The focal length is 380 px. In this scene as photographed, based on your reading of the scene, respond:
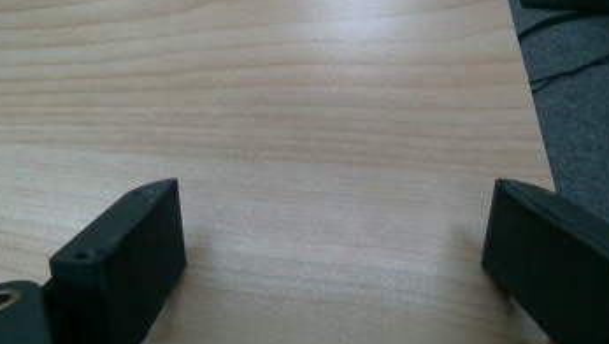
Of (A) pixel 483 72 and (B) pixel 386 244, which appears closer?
(B) pixel 386 244

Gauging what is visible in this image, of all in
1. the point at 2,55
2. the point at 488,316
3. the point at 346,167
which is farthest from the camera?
the point at 2,55

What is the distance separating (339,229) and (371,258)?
0.012 metres

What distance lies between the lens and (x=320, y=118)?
0.407 ft

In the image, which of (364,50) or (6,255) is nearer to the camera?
(6,255)

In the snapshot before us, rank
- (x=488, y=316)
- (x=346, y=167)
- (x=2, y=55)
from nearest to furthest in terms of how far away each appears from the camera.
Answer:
1. (x=488, y=316)
2. (x=346, y=167)
3. (x=2, y=55)

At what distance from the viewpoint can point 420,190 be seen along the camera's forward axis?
112mm

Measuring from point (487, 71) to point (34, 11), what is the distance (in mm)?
174

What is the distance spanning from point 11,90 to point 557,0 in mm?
1415

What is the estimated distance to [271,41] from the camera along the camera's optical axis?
141 millimetres

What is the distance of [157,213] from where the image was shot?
0.249 ft

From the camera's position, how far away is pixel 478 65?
0.445 feet

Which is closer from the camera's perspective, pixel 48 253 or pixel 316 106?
pixel 48 253

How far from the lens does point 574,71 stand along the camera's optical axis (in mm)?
1034

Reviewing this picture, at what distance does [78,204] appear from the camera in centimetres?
10.9

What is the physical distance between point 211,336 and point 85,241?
4.3 centimetres

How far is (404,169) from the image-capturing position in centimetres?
11.5

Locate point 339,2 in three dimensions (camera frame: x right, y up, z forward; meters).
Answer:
(0.014, 0.067, 0.152)

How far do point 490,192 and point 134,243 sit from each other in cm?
9.6

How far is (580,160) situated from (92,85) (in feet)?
3.464

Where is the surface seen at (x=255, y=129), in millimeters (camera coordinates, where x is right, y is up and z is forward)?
(-16, 14, 122)

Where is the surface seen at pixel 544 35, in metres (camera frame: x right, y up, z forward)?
(0.694, 0.393, 1.101)

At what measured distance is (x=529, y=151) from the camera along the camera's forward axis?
0.118m
